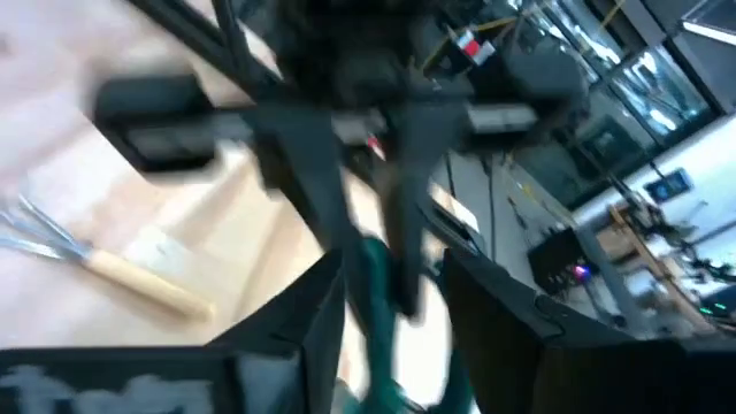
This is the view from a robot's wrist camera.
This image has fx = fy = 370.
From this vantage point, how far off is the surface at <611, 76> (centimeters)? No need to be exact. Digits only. 385
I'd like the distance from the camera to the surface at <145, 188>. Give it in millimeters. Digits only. 331
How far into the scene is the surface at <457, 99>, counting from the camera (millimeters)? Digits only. 166
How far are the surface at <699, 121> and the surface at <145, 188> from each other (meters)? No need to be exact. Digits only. 5.04
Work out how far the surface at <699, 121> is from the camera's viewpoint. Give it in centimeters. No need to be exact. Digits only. 377
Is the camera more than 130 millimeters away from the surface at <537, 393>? no
